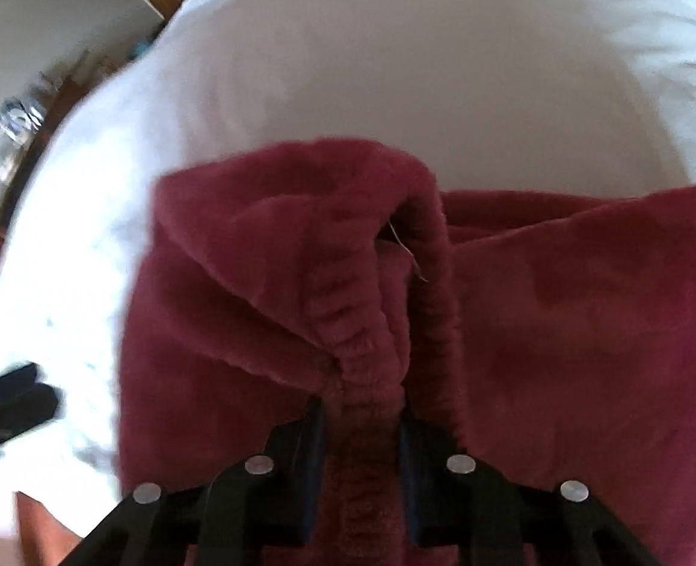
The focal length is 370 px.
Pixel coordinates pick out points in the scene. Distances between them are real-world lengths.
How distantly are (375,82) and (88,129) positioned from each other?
1.763 ft

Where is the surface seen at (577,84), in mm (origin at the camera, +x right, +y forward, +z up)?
(153, 191, 137)

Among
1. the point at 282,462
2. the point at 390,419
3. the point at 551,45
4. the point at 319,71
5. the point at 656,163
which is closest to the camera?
the point at 282,462

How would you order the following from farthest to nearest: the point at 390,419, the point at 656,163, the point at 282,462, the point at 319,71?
1. the point at 319,71
2. the point at 656,163
3. the point at 390,419
4. the point at 282,462

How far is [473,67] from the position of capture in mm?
226

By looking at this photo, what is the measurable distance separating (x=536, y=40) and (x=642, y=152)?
0.12 metres

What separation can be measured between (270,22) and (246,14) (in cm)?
7.1

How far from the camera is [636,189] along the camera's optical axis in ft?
0.54

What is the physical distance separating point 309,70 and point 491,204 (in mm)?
206

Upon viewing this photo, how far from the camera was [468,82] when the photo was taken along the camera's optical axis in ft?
0.73

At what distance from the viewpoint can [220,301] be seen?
13.4 cm

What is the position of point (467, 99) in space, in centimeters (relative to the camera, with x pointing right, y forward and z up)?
(7.9, 22.0, 12.4)

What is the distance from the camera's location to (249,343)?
0.415ft

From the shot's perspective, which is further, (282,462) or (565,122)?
(565,122)

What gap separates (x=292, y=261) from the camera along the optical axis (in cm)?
11.1

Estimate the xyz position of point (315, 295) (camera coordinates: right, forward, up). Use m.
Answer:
(-0.009, 0.108, -0.004)

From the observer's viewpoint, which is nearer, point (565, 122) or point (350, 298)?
point (350, 298)

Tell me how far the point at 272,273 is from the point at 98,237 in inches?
16.16

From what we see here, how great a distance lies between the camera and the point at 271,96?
0.973 feet

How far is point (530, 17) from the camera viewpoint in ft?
0.72

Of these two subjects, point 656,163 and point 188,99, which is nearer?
point 656,163

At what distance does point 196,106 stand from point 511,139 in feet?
1.03

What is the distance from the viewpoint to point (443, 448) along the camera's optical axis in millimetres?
84
